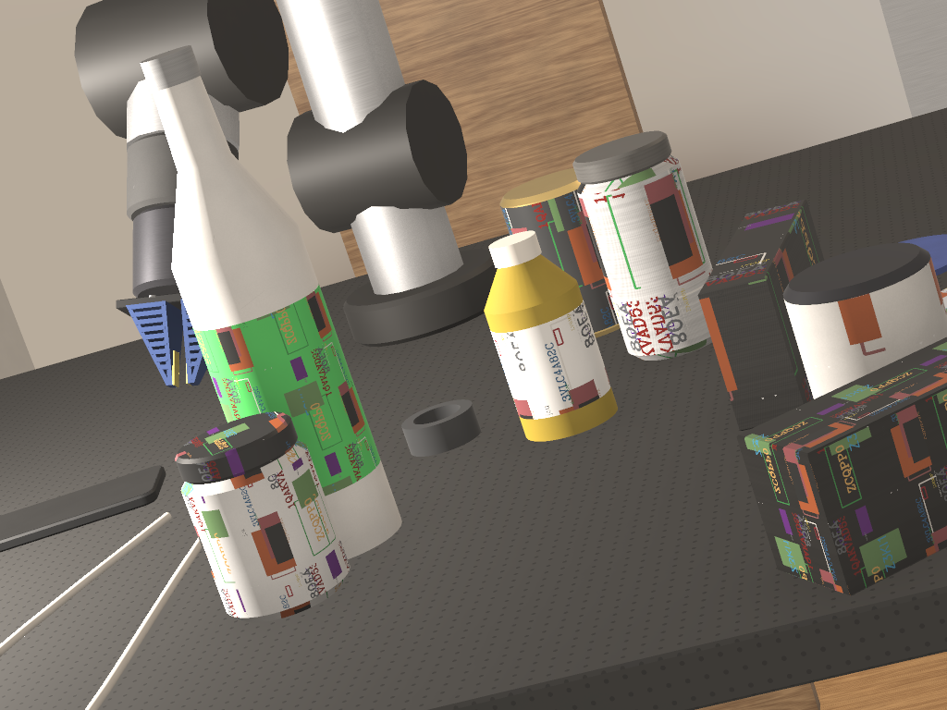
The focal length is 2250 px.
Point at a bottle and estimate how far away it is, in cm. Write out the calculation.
Position in the image: (546, 343)
Opposite edges: (510, 236), (576, 433)
Apparent size = sqrt((576 - 510)^2 + (433 - 236)^2) = 208 px
True size: about 12.7 cm
Distance from the camera = focal length * true size / apparent size = 2250 * 12.7 / 208 = 137.4 cm
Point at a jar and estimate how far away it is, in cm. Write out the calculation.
Position in the image: (262, 518)
Opposite edges: (227, 423), (296, 613)
Apparent size = sqrt((296 - 227)^2 + (613 - 423)^2) = 202 px
True size: about 11.3 cm
Distance from the camera = focal length * true size / apparent size = 2250 * 11.3 / 202 = 125.9 cm
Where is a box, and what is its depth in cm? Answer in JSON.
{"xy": [760, 312], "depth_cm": 125.1}
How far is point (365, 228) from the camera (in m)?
1.765
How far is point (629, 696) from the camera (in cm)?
101.6
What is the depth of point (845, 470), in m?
0.995
